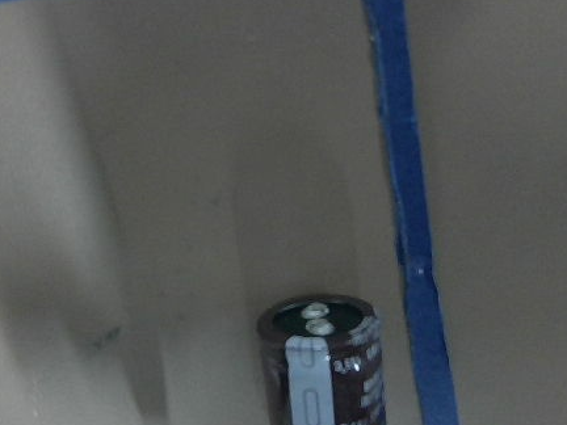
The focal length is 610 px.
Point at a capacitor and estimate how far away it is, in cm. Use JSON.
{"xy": [320, 340], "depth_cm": 13.8}
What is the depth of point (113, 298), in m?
0.163
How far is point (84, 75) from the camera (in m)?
0.147
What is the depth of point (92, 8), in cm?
14.3
